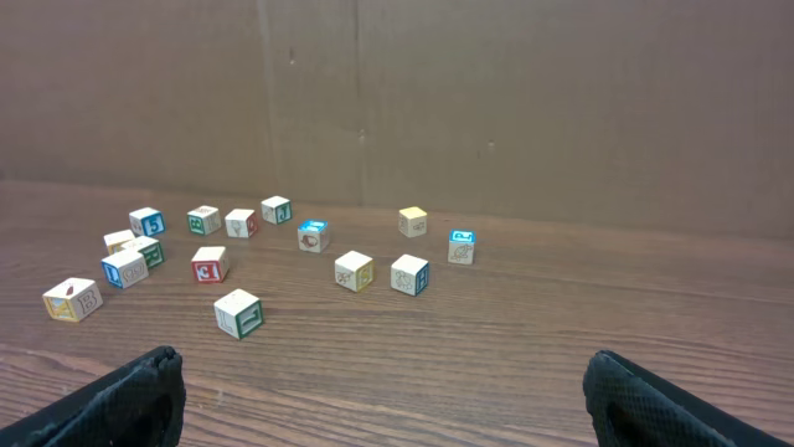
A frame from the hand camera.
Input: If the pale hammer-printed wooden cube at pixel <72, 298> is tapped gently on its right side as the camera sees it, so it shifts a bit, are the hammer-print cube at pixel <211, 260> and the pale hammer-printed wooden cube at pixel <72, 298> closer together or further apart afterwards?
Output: further apart
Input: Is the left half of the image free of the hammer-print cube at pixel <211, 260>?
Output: no
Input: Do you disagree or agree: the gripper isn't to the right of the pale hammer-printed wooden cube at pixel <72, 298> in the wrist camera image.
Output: disagree
